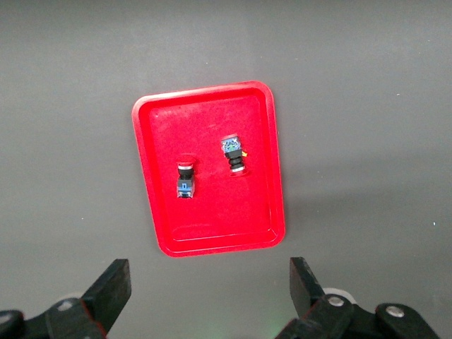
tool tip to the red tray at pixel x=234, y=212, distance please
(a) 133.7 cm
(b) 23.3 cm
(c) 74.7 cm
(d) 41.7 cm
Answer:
(d) 41.7 cm
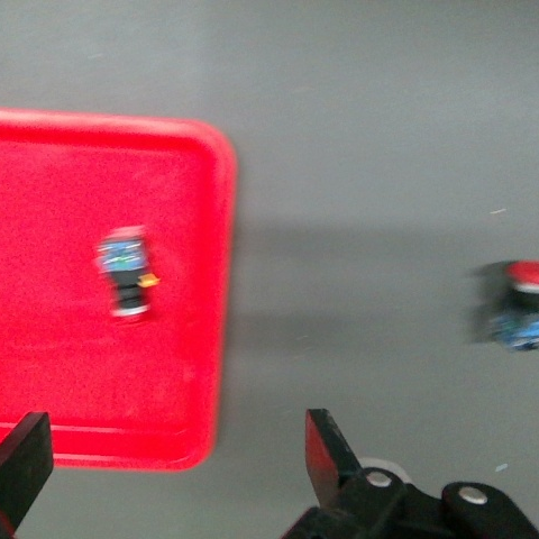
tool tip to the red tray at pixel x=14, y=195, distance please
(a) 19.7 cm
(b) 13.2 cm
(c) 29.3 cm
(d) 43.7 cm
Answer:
(c) 29.3 cm
